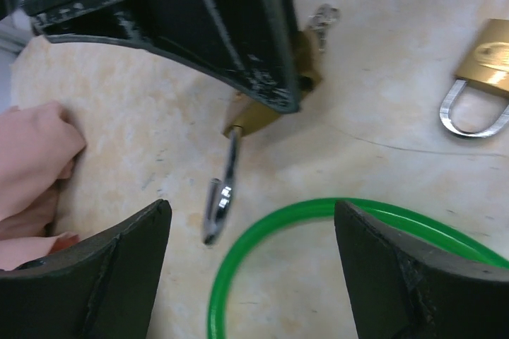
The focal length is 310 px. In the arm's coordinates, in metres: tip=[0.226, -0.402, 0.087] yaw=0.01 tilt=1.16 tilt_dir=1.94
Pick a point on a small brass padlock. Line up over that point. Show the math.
Small brass padlock: pixel (502, 68)
Where the gripper would land: (311, 211)
Offset right in the image ≈ 0.102 m
Offset up in the image ≈ 0.066 m
Image right, in the arm's axes = (cos(yaw), sin(yaw)) = (cos(0.01), sin(0.01)) = (1.000, 0.010)
Image up, in the arm's axes = (-sin(yaw), cos(yaw)) = (-0.010, 1.000)
Move = offset right × image right + offset up × image up = 0.102 × (1.000, 0.010) + 0.066 × (-0.010, 1.000) = (0.101, 0.067) m
New position = tip + move = (0.226, -0.402) + (0.101, 0.067) = (0.327, -0.335) m
Distance to move = √(0.101² + 0.067²) = 0.121 m
Lined up before the move (within 0.02 m)? 0.121 ≥ 0.02, so no
